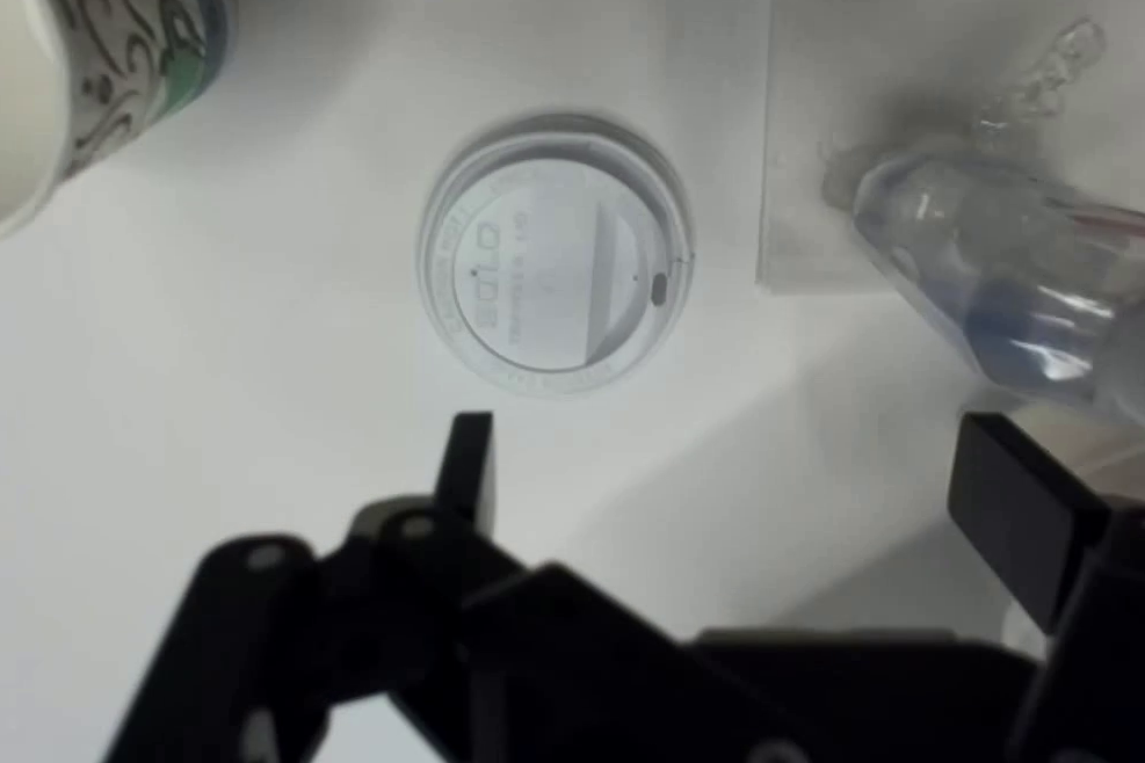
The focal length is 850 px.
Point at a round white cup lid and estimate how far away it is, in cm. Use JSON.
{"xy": [555, 270], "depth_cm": 26.9}
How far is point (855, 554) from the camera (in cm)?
32.4
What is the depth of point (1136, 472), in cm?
30.0
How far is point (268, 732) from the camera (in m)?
0.086
